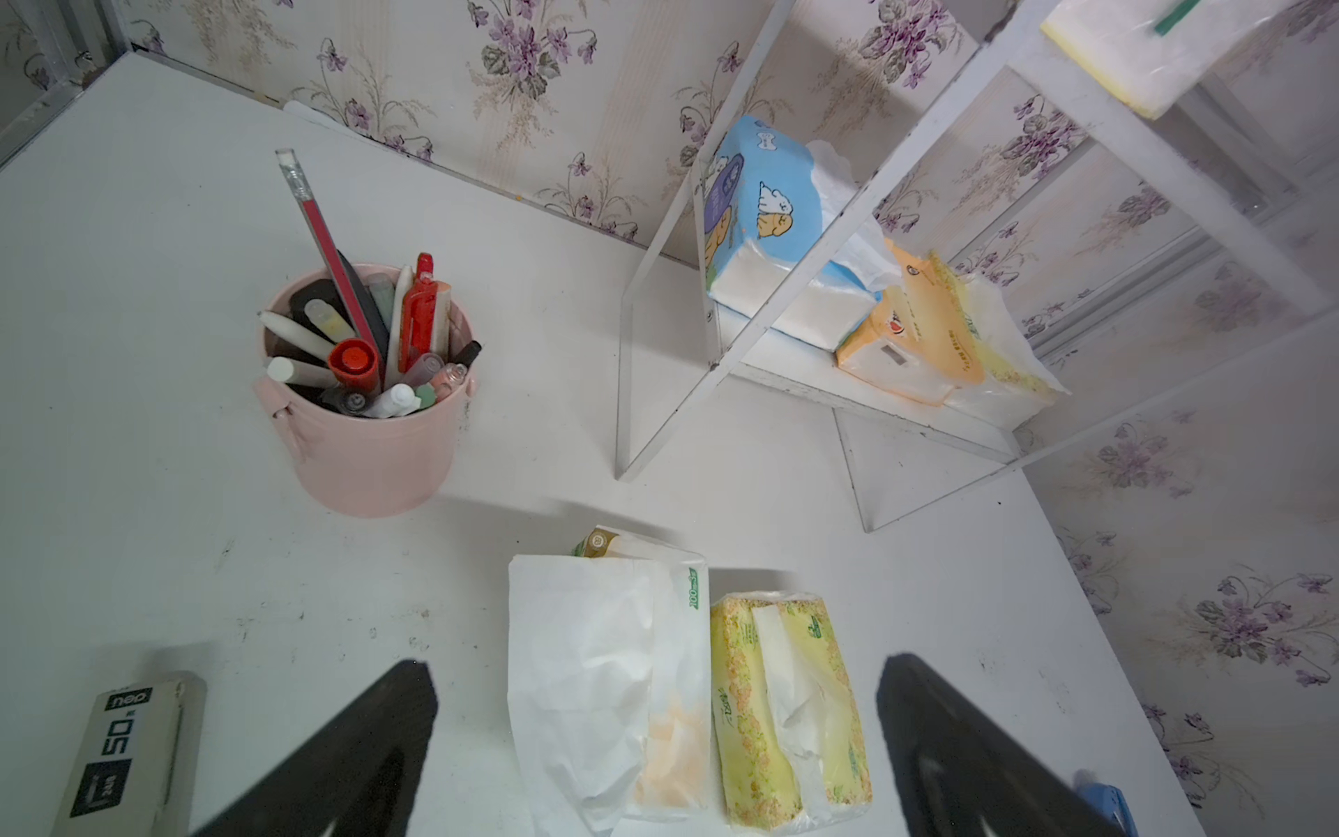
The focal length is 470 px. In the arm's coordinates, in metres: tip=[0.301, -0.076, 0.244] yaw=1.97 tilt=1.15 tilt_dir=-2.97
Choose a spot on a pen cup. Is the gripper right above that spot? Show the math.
Pen cup: pixel (362, 449)
Going straight down, the gripper lands at: (472, 742)
Error right in the image ≈ -0.091 m
Error up in the image ≈ 0.107 m
Image right, in the arm's axes = (cos(yaw), sin(yaw)) = (cos(1.97), sin(1.97)) = (-0.389, 0.921)
Image up, in the arm's axes = (-sin(yaw), cos(yaw)) = (-0.921, -0.389)
Move = error right × image right + error up × image up = -0.091 × (-0.389, 0.921) + 0.107 × (-0.921, -0.389) = (-0.063, -0.125) m
New position = tip + move = (0.301, -0.076) + (-0.063, -0.125) = (0.238, -0.201) m
Length of the move = √((-0.063)² + (-0.125)²) = 0.140 m
Lined up (within 0.02 m)? 0.140 ≥ 0.02, so no
